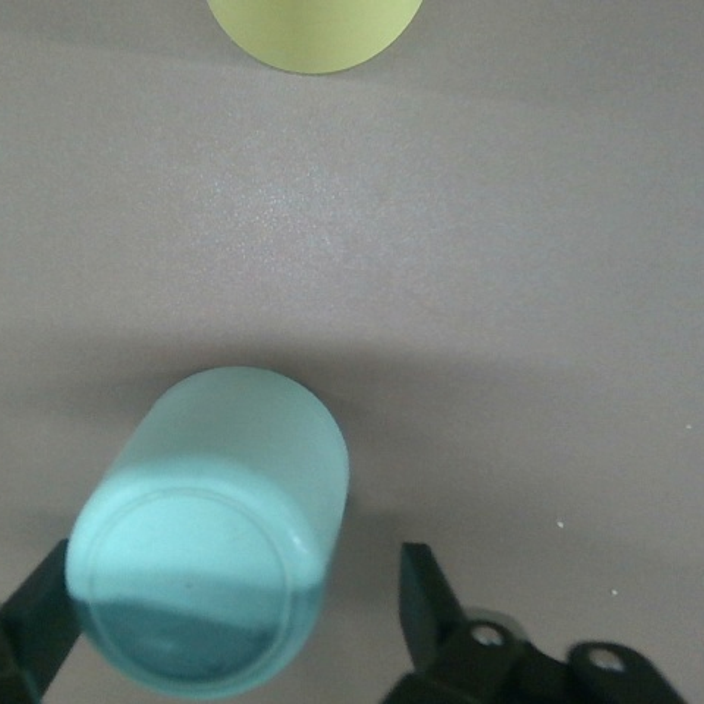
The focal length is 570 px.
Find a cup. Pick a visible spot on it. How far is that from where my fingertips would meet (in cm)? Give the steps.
Where the fingertips would meet: pixel (250, 560), depth ≈ 16.4 cm
Cup: pixel (204, 536), depth ≈ 11.2 cm
Ahead = object depth - fingertip depth = 11.2 - 16.4 = -5.2 cm
Right of the fingertips ≈ -0.6 cm
Down from the fingertips ≈ -2.4 cm
Total distance = √(ahead² + right² + down²) = √((-5.2)² + (-0.6)² + (-2.4)²) = 5.8 cm
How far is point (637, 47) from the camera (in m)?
0.181
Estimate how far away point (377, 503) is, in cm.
19.9
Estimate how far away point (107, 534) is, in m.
0.114
